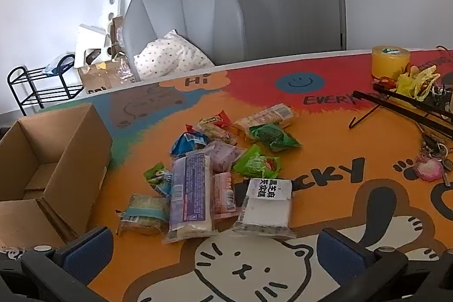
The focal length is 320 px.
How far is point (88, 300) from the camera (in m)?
0.062
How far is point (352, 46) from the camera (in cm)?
191.4
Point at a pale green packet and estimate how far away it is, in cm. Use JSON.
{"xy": [145, 215], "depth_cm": 37.2}
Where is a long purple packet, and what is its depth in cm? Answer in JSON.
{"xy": [190, 197], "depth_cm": 36.4}
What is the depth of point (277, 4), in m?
1.965
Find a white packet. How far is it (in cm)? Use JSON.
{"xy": [266, 208], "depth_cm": 34.2}
